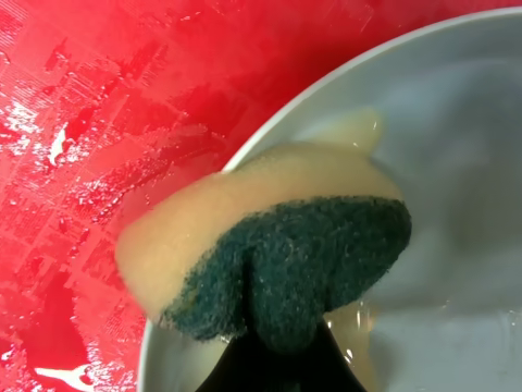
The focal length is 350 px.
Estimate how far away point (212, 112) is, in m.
0.089
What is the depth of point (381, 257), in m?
0.079
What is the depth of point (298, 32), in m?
0.088
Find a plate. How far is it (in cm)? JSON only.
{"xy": [498, 88], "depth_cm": 8.8}
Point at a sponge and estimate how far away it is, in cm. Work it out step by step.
Location: (266, 245)
Opposite edges: (217, 174), (321, 318)
Apparent span = √((321 - 217)² + (318 - 174)²) = 178 px
Actual span ≈ 3.9 cm
Distance from the camera = focal length × actual span / apparent span = 350 × 3.9 / 178 = 7.7 cm
